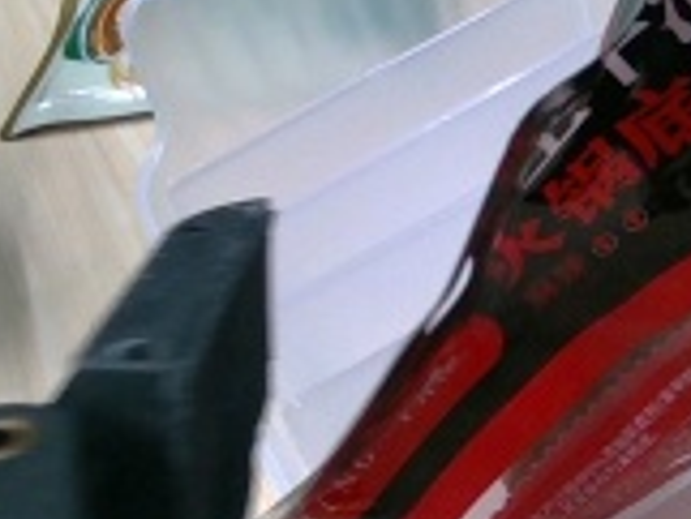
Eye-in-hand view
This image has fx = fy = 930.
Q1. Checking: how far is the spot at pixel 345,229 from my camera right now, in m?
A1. 0.243

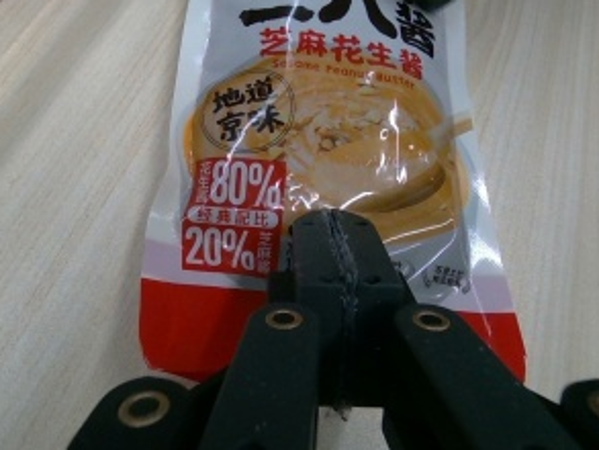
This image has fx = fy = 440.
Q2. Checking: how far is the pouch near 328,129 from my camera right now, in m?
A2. 0.109

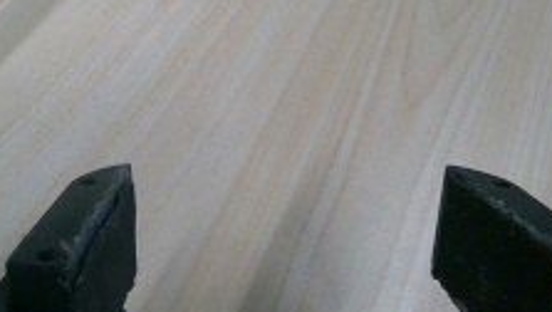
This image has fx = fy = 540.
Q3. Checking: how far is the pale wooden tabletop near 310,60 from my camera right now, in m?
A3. 0.166

